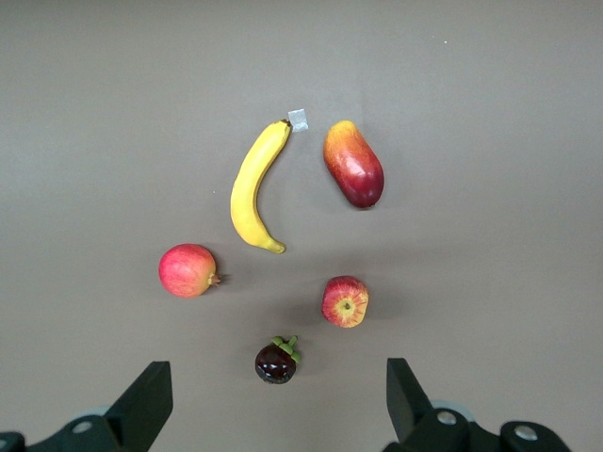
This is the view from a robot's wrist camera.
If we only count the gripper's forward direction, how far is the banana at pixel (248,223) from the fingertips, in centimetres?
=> 35.4cm
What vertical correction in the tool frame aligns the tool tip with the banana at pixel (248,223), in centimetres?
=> up: 4.0cm
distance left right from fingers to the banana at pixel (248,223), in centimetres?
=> left: 6.9cm
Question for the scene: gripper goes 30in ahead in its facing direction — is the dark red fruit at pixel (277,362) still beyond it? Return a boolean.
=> false
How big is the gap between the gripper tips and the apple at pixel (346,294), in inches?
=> 13.1in
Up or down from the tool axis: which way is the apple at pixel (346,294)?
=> down
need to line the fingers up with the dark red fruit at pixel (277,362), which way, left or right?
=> left
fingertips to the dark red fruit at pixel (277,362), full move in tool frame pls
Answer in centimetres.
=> left: 2.9cm, down: 15.9cm, forward: 34.7cm
